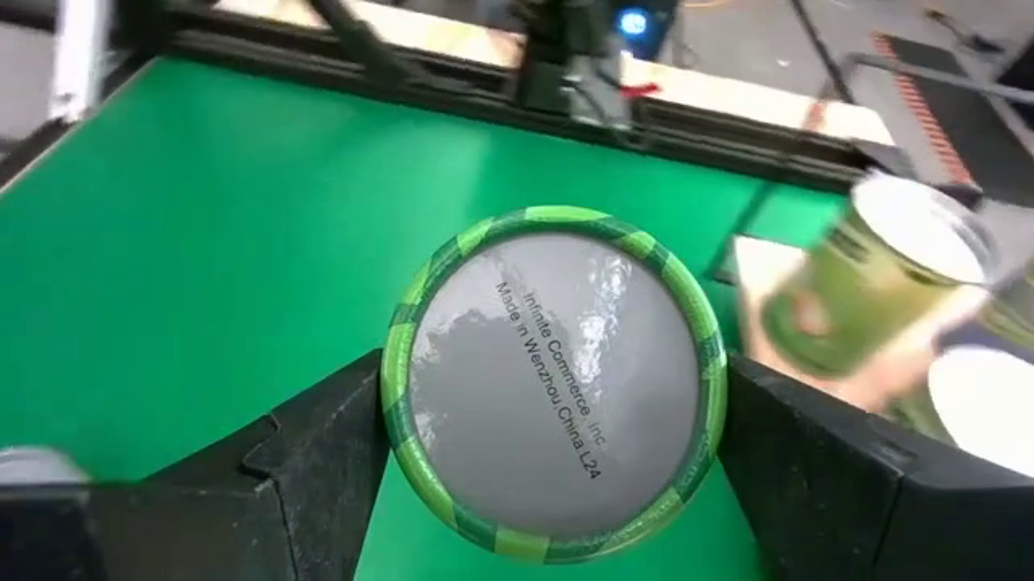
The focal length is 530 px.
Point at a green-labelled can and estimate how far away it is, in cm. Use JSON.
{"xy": [554, 380], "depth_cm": 9.2}
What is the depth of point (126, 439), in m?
0.271
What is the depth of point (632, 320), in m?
0.096
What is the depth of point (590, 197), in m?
0.446
